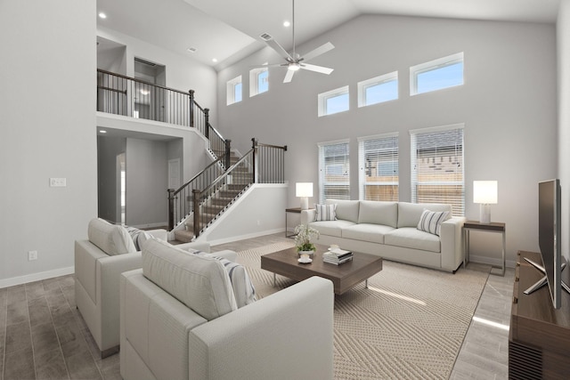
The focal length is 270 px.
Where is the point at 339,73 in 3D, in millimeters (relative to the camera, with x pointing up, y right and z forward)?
(2692, 1264, 6246)

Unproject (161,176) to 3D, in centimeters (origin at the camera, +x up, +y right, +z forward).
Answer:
(42, -385, 845)

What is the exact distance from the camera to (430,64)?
497 cm

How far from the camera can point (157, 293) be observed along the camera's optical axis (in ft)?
4.65

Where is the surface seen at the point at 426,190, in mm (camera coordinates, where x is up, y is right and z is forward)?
(-17, 2623, 5031)

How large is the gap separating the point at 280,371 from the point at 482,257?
4.51m

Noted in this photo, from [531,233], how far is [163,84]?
31.9 ft

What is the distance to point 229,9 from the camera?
5551 millimetres

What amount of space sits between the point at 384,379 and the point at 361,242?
2990mm

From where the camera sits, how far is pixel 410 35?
16.9ft

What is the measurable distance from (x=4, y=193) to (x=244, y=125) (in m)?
5.90

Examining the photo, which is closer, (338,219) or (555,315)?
(555,315)

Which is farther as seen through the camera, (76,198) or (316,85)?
(316,85)

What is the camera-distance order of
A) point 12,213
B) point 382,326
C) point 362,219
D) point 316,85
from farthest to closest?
point 316,85 > point 362,219 > point 12,213 > point 382,326

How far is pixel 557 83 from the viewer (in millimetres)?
3611

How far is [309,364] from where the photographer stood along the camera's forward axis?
1.41 metres

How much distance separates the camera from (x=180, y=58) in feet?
28.6

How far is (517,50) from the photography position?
403 centimetres

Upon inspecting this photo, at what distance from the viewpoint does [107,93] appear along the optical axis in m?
8.36

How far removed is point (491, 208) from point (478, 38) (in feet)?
9.01

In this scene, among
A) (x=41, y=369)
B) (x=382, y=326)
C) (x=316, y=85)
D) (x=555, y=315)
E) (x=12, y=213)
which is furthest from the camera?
(x=316, y=85)

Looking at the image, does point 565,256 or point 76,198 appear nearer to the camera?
point 565,256

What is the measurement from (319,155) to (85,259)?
517cm
